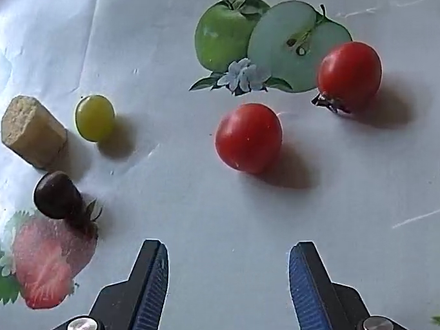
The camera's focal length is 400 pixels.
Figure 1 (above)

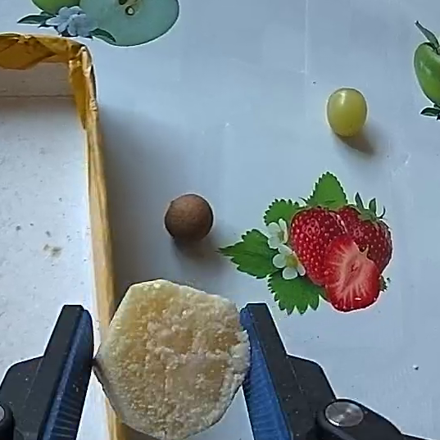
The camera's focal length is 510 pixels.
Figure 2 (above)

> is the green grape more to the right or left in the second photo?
right
